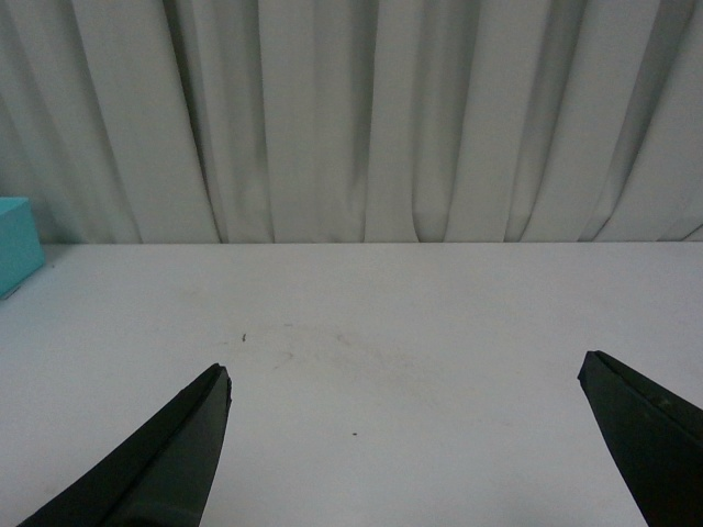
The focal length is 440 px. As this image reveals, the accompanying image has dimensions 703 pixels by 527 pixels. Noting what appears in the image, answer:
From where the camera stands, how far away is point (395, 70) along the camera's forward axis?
0.521 meters

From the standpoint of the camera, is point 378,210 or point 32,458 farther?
point 378,210

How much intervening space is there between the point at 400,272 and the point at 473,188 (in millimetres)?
158

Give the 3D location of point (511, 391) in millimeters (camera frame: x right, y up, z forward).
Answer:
(160, -123, 437)

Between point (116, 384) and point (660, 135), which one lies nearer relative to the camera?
point (116, 384)

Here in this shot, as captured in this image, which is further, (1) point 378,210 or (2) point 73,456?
(1) point 378,210

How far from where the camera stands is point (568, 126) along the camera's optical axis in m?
0.563

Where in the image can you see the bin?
[17,243]

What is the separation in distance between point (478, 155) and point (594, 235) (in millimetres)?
247

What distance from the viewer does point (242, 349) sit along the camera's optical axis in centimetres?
49.8

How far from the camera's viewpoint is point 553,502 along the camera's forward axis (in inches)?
13.21

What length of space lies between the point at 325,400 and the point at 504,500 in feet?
0.589

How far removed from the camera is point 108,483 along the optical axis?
0.066 m

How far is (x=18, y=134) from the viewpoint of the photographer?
56.9cm

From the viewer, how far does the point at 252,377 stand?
1.509ft

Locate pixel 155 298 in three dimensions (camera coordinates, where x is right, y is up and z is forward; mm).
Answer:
(-265, -40, 589)

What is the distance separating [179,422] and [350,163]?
0.546 meters

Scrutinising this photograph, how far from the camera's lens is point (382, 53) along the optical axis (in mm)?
509
